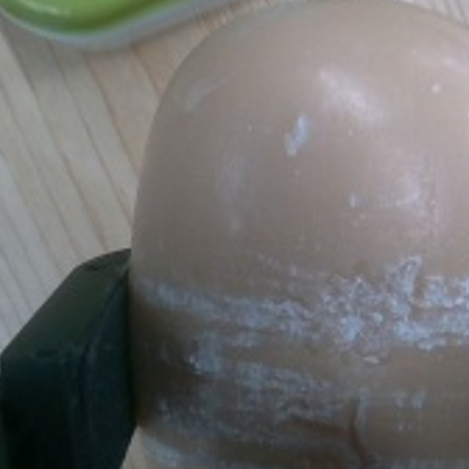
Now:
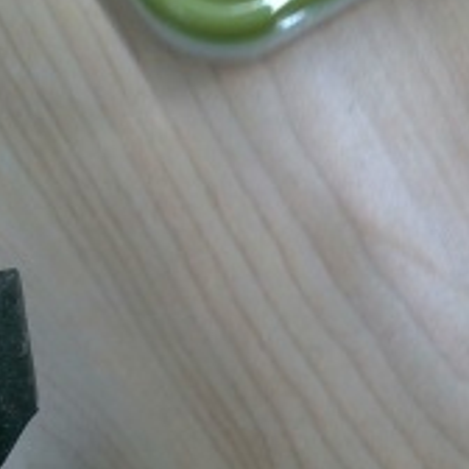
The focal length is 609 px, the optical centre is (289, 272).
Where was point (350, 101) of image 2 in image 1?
hidden
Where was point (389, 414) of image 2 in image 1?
hidden
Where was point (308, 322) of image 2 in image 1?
hidden
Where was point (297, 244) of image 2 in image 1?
hidden
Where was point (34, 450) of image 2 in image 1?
out of view
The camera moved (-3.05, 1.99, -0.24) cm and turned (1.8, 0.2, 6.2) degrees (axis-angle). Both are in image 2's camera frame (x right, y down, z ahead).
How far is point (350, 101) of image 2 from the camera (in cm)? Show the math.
Same point in image 1: hidden, so can't triangulate
Depth ≈ 16.1 cm
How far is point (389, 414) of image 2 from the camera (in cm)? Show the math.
Same point in image 1: hidden, so can't triangulate
Depth ≈ 17.6 cm
